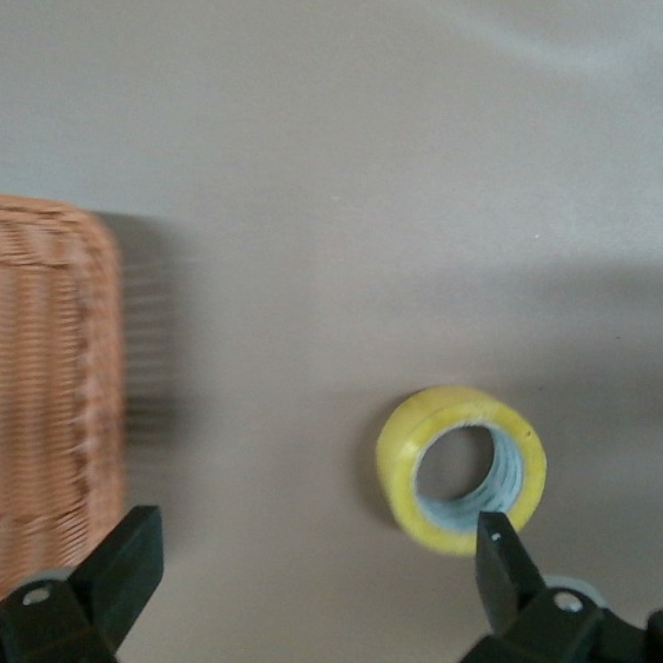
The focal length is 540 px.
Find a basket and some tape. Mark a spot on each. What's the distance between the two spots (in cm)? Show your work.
Basket: at (15, 470), depth ≈ 36.0 cm
Tape: at (442, 525), depth ≈ 36.8 cm
Offset across the image ≈ 29.4 cm
Depth offset = 36.8 − 36.0 = 0.8 cm
Straight-line distance = √(offset across the image² + depth offset²) = √(29.4² + 0.8²) = 29.4 cm
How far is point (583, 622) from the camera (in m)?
0.098
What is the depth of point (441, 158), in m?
0.376
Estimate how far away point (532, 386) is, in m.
0.411
